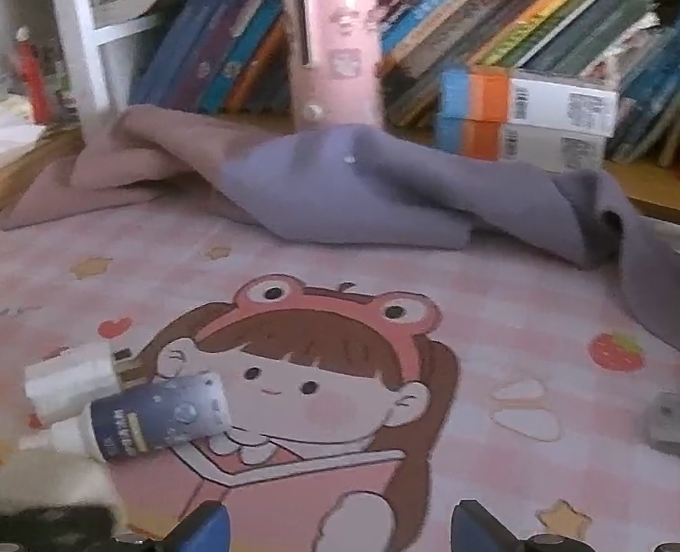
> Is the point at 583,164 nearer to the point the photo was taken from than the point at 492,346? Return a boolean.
False
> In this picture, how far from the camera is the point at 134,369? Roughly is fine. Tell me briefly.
35 centimeters from the camera.
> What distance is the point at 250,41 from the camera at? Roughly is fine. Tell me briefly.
Looks like 59 centimeters.
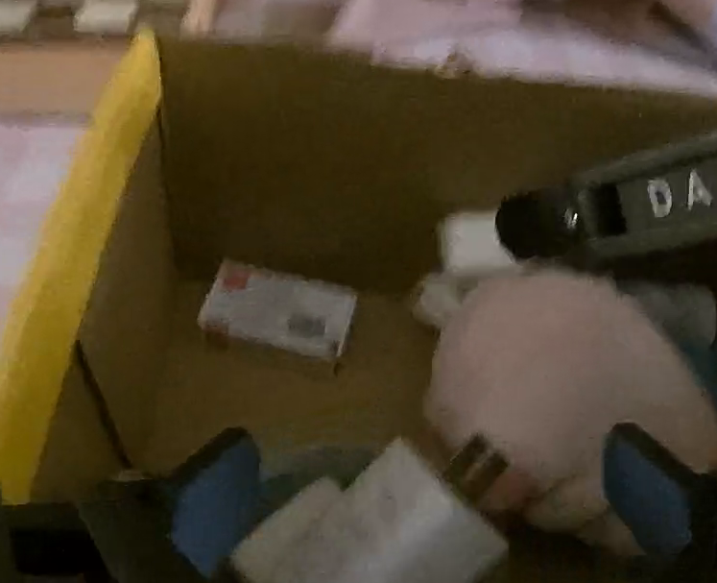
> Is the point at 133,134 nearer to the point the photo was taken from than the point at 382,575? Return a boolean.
False
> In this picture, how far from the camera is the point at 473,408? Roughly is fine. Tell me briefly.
18 centimeters from the camera.
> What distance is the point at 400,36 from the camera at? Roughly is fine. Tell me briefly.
Looks like 41 centimeters.
